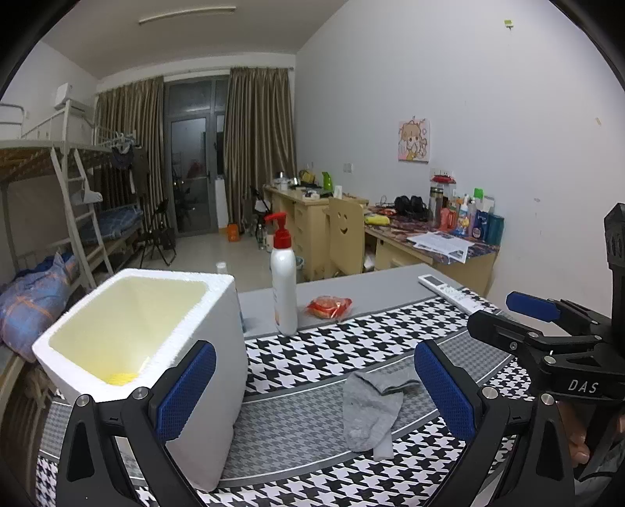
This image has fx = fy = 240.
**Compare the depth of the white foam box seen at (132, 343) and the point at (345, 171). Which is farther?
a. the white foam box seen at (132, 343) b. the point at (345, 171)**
b

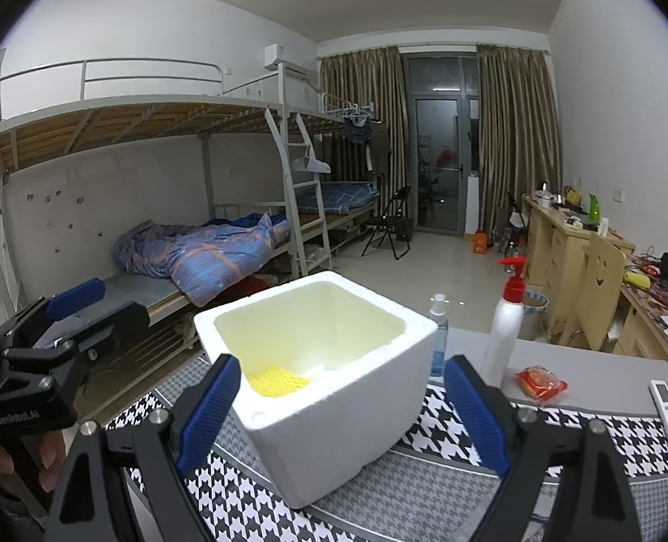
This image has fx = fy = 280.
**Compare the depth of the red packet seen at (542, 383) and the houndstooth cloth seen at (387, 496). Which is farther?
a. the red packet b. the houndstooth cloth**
a

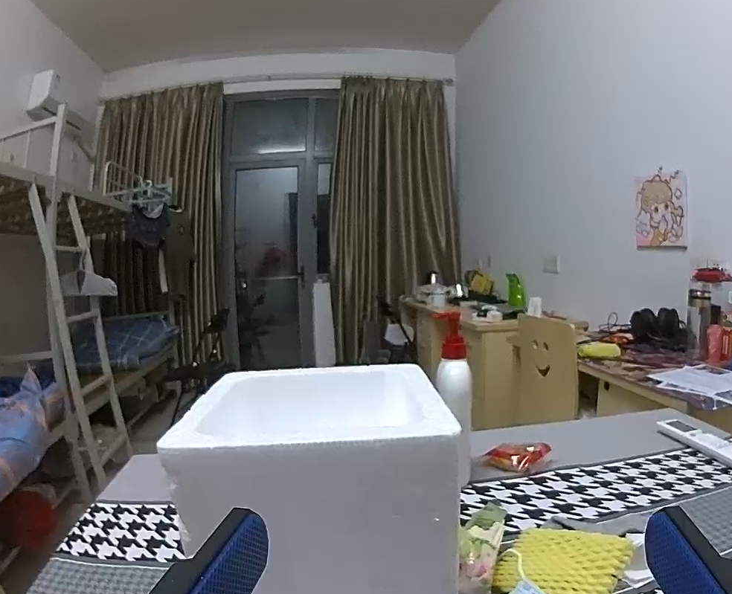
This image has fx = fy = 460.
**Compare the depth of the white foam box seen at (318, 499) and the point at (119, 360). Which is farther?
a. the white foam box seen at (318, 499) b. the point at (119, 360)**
b

